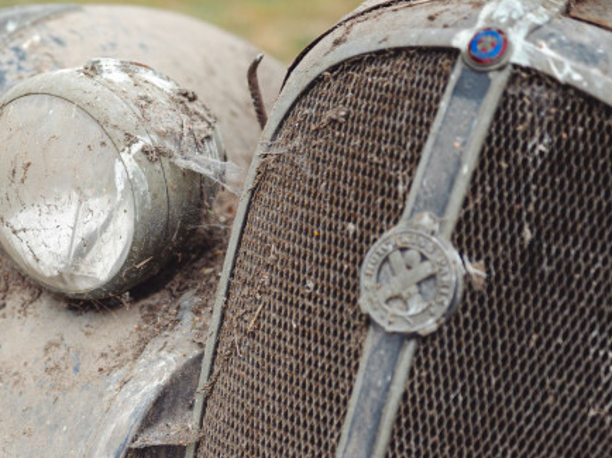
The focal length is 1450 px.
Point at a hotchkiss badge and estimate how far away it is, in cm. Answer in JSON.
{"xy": [411, 281], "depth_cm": 109.3}
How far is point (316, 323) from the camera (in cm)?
115.7
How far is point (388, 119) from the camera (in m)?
1.128
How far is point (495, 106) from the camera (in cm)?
108.0
